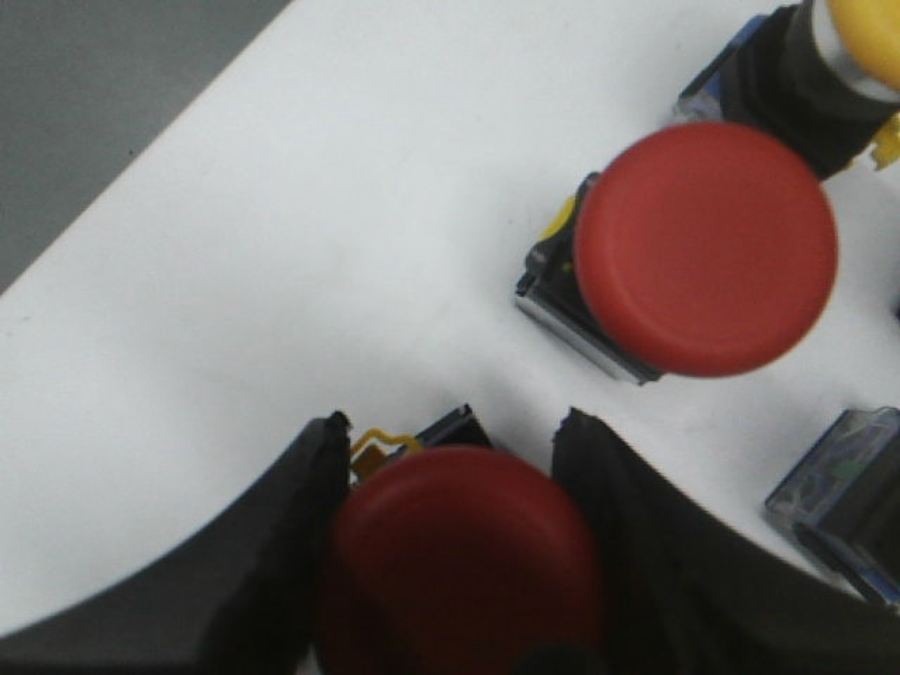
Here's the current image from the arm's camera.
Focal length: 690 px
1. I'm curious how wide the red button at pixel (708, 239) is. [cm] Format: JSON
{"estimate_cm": 3.8}
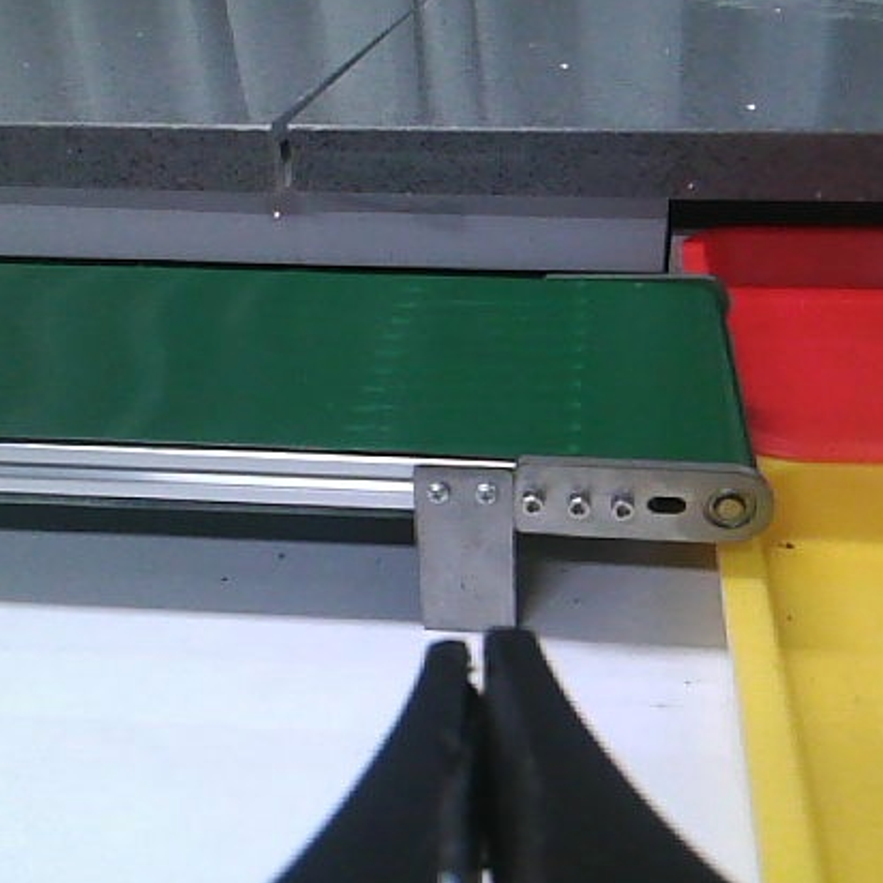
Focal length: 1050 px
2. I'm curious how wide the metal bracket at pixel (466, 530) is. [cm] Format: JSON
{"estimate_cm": 3.2}
